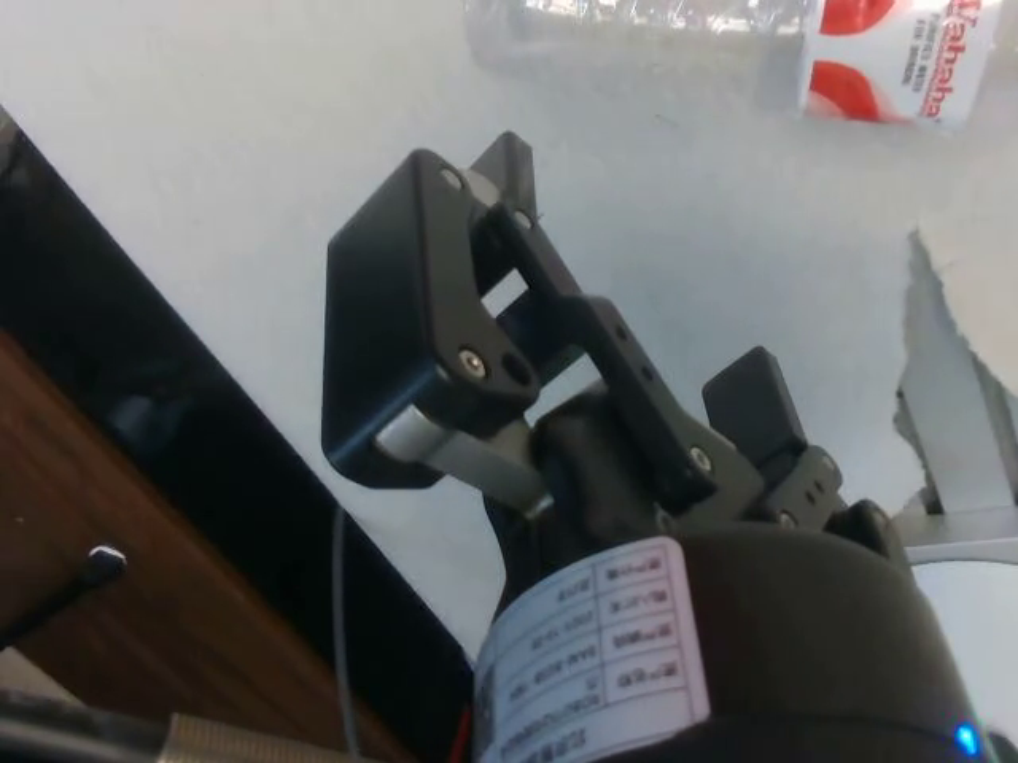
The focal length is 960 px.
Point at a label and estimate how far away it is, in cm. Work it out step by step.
Location: (885, 59)
Edges: (805, 53), (985, 64)
Apparent span = sqrt((985 - 805)**2 + (64 - 53)**2) = 180 px
Physical span ~ 4.9 cm
Depth = focal length * physical span / apparent span = 960 * 4.9 / 180 = 26.1 cm
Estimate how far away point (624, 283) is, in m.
0.436
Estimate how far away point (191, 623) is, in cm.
87.3
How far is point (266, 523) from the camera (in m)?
0.769
